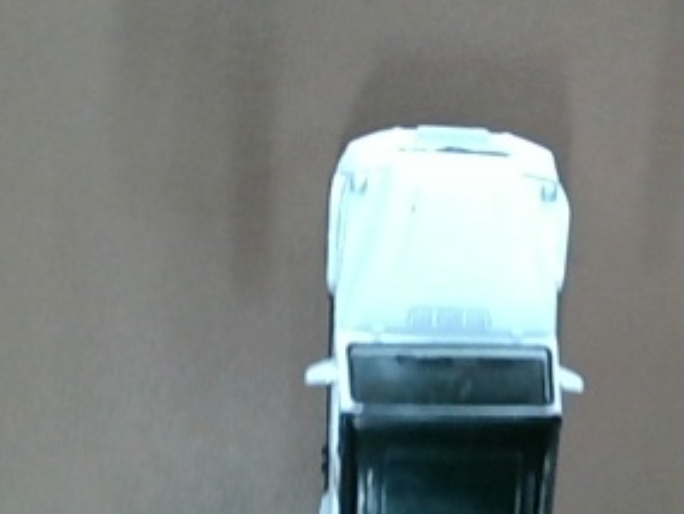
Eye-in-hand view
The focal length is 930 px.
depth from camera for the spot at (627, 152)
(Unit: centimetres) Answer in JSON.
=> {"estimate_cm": 21.2}
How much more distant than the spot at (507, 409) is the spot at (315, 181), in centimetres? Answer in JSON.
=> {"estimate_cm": 4.3}
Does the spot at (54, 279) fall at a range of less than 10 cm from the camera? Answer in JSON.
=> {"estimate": false}
